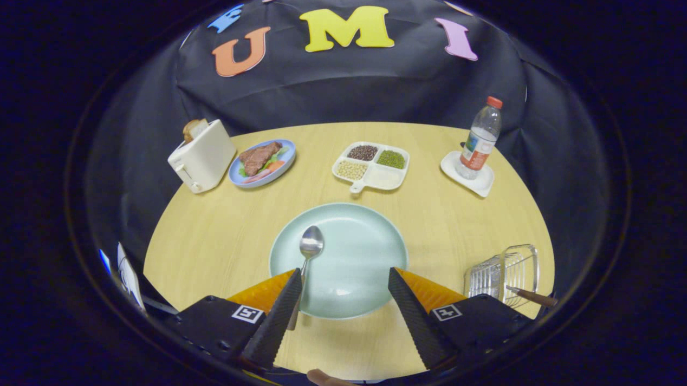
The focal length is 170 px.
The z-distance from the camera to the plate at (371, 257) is 245 mm.
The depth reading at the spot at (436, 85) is 528 mm.
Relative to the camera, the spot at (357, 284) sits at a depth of 217 mm.
